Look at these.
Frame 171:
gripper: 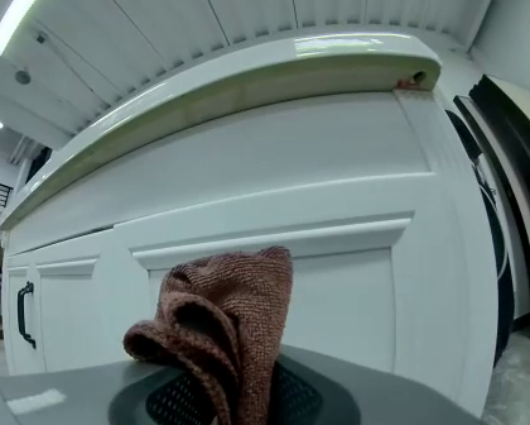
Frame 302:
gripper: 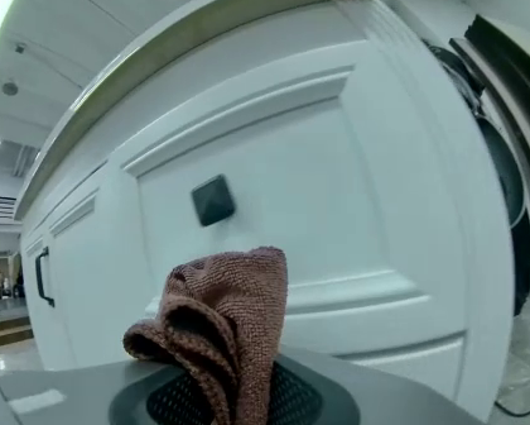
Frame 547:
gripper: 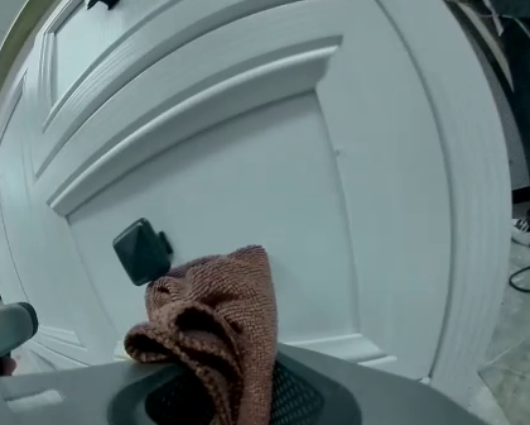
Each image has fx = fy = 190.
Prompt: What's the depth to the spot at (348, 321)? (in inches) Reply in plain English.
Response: The spot at (348, 321) sits 3.4in from the camera.

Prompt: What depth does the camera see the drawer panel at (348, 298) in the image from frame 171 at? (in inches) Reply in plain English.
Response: Judging by eye, the drawer panel at (348, 298) in the image from frame 171 is 4.6in from the camera.

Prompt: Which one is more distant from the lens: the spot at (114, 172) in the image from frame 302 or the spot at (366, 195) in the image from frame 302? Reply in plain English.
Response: Of the spot at (114, 172) in the image from frame 302 and the spot at (366, 195) in the image from frame 302, the more distant from the viewpoint is the spot at (114, 172) in the image from frame 302.

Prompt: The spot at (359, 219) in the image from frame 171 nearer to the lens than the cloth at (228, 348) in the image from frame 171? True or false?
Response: False

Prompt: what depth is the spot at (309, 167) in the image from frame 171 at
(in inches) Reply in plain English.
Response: The spot at (309, 167) in the image from frame 171 is at a depth of 6.0in.

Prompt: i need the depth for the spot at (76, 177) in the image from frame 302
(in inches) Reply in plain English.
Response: The spot at (76, 177) in the image from frame 302 lies at roughly 8.9in from the camera.

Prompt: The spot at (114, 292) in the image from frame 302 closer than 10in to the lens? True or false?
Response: True

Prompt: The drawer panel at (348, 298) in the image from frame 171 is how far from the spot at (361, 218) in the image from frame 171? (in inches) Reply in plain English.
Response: Taking depth into account, the spot at (361, 218) in the image from frame 171 and the drawer panel at (348, 298) in the image from frame 171 are 2.1in apart.

